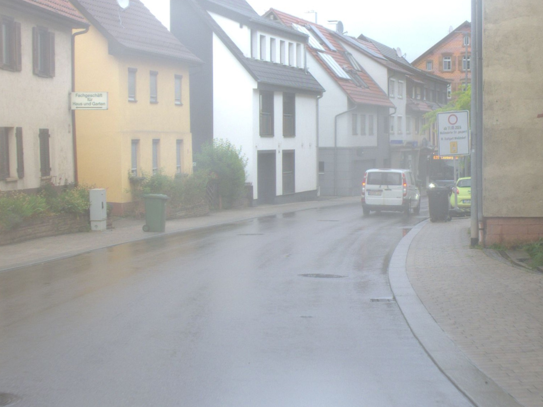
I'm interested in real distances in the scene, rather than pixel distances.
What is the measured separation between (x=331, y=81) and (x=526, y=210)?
49235 millimetres

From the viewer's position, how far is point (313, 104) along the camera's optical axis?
6429 cm

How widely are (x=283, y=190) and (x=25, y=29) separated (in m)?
30.1

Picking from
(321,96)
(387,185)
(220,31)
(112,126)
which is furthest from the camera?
(321,96)

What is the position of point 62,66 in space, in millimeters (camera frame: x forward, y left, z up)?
(33436, 5673, 3696)

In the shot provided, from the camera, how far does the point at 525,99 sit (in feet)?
85.5

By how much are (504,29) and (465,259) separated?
18.2 feet

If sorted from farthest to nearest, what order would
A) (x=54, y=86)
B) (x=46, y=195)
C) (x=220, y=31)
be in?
1. (x=220, y=31)
2. (x=54, y=86)
3. (x=46, y=195)

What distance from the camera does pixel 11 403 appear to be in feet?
27.5

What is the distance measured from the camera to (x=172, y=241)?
34758mm

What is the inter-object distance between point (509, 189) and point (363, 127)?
163 ft

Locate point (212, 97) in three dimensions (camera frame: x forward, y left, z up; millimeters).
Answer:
(56860, 2697, 4819)

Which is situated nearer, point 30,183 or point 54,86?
point 30,183

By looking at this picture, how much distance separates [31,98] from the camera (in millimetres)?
31229

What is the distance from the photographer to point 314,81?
6434 cm

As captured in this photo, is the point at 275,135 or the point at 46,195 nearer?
the point at 46,195

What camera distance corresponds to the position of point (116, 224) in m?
34.1

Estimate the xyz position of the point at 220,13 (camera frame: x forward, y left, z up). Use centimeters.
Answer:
(5727, 236, 875)

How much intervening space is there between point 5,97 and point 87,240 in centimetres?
391

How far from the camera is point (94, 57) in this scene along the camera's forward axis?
4130cm

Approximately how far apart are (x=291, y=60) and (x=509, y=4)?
37.2 m

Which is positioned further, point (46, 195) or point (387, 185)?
point (387, 185)

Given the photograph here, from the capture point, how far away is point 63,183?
32594 millimetres
